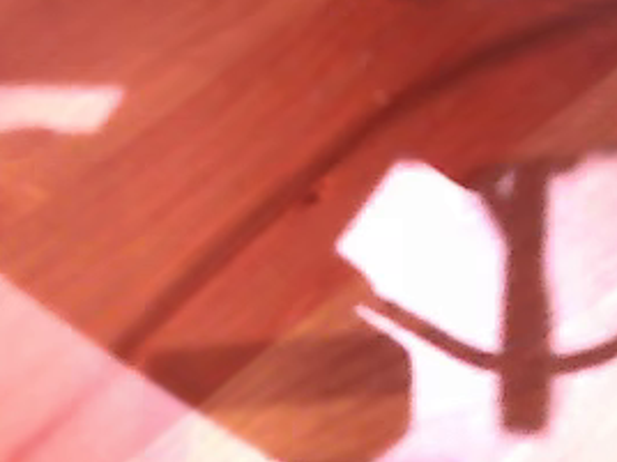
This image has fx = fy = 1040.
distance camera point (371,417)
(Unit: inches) roughly 7.5 in
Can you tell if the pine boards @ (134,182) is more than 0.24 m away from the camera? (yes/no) no
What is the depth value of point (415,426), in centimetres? roughly 19.0 cm
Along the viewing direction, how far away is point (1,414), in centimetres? roughly 17.9 cm
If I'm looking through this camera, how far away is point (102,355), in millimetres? roughly 184 mm
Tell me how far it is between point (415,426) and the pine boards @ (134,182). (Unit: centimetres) roughly 6.8 cm
